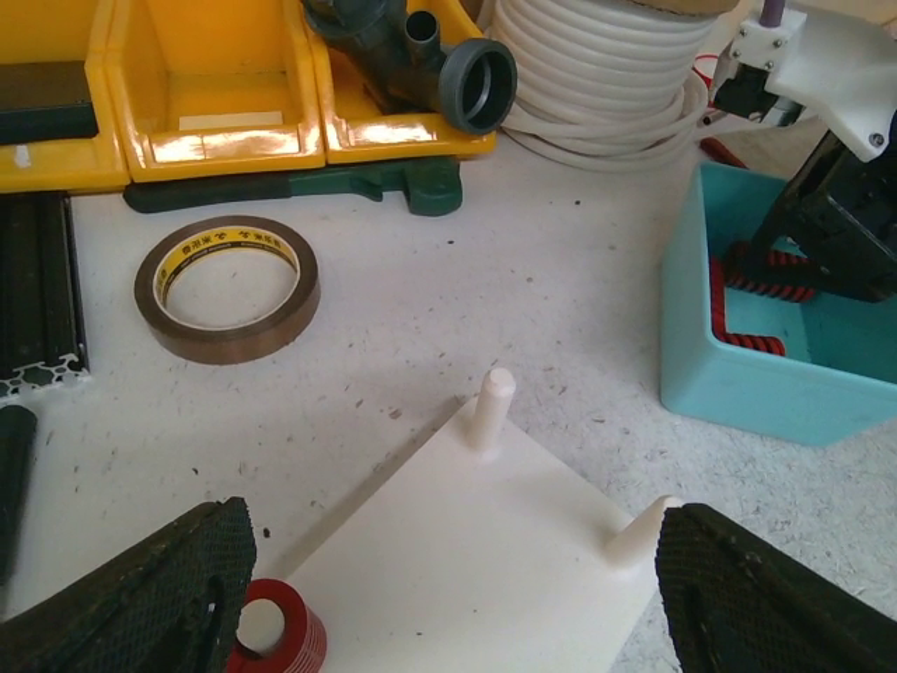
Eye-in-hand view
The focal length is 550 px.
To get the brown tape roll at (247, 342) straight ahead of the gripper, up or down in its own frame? down
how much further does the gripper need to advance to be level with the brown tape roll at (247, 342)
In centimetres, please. 18.6
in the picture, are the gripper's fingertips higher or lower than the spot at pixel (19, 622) higher
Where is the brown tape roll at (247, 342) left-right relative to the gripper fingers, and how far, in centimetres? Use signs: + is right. -11.3
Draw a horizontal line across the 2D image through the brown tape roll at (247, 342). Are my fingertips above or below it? below
